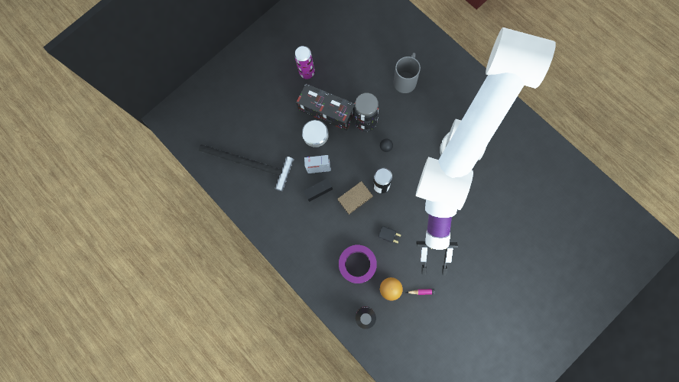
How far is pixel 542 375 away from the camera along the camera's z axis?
1344mm

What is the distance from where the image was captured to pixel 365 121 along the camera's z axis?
1428 millimetres

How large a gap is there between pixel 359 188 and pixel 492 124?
56.5cm

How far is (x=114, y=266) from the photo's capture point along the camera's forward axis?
207.9 cm

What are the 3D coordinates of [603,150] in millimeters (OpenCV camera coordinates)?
(1184, -183, 2082)

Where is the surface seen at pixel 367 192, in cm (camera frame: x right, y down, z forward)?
(8.8, 0.4, 145.8)

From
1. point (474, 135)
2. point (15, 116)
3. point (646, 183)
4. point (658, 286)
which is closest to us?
point (474, 135)

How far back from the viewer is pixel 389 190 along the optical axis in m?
1.479

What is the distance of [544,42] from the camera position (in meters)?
0.912

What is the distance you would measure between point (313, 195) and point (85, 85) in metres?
1.523

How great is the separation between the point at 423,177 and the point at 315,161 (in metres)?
0.470

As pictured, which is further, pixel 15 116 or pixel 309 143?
pixel 15 116

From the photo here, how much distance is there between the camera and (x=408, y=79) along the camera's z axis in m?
1.446

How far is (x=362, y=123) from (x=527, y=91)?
1.099 meters

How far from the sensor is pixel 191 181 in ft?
7.035

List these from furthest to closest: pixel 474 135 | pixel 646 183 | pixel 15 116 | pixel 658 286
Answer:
pixel 15 116 > pixel 646 183 > pixel 658 286 > pixel 474 135

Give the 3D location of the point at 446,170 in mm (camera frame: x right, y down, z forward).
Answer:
(238, -45, 1027)

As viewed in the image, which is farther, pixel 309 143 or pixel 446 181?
pixel 309 143

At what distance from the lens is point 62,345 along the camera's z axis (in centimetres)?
201.8

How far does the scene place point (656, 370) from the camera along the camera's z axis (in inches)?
40.26

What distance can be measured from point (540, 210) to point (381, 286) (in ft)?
1.808

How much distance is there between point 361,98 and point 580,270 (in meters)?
0.840
